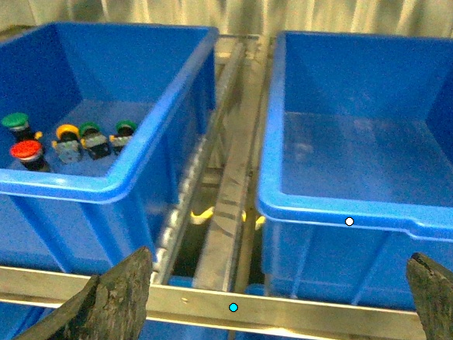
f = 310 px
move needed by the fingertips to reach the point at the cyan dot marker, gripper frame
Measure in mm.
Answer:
25 to the left, 217 down, 159 forward
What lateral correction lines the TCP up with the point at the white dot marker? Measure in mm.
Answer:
68 to the right
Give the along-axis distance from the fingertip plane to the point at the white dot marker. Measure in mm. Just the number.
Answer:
115
